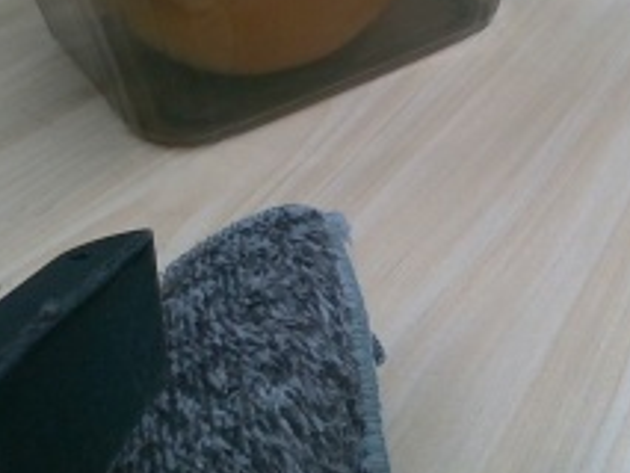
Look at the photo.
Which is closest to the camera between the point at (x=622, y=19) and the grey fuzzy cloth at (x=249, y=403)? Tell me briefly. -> Pretty sure it's the grey fuzzy cloth at (x=249, y=403).
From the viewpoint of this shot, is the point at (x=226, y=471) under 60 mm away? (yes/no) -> No.
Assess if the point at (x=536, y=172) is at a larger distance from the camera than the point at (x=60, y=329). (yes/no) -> Yes.
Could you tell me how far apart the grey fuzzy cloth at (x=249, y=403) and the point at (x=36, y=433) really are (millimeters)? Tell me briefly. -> Approximately 62 mm.
